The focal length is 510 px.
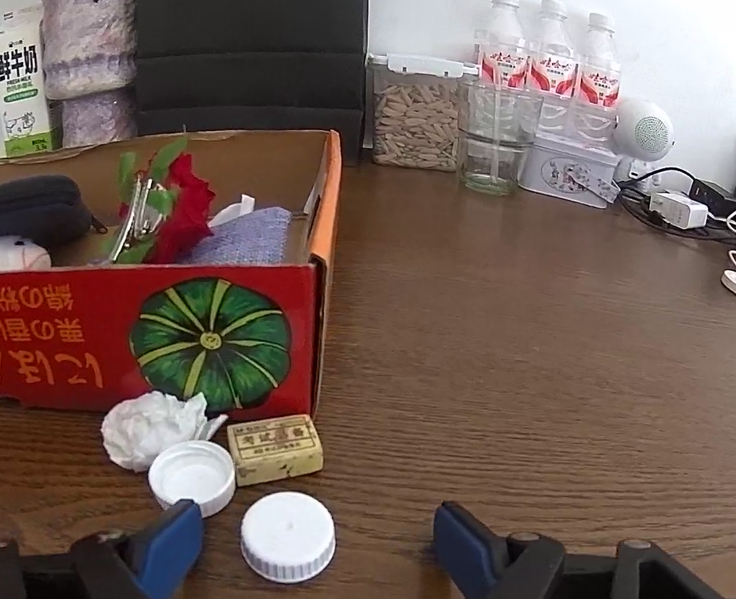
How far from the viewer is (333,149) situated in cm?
30.6

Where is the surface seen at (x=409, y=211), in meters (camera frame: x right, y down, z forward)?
(0.036, -0.076, 0.437)

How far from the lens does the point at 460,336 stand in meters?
0.270

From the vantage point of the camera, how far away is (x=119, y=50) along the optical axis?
0.510 meters

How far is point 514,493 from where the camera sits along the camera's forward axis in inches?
7.00

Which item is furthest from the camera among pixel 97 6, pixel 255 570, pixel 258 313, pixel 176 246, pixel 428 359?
pixel 97 6

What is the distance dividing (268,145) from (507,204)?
0.790 ft

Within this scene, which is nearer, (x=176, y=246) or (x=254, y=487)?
(x=254, y=487)

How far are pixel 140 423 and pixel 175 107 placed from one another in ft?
1.542

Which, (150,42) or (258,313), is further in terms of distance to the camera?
(150,42)

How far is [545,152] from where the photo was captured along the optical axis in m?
0.518

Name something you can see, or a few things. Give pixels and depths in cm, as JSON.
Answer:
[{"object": "upturned white cap", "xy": [192, 480], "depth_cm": 15.8}, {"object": "red cardboard box", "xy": [43, 338], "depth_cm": 17.1}, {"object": "brown wooden table", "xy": [528, 373], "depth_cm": 24.5}, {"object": "red artificial flower", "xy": [182, 207], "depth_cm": 21.6}, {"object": "yellowish eraser block", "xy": [275, 449], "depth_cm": 17.2}, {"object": "dark pouch", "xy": [26, 210], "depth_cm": 23.8}]

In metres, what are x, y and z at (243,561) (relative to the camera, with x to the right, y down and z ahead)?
(-0.038, 0.082, 0.143)

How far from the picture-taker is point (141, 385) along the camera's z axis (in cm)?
18.4

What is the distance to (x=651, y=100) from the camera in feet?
1.952

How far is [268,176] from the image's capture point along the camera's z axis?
37.5 cm

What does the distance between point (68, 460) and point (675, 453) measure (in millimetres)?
265

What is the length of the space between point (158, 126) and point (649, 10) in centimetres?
64.3
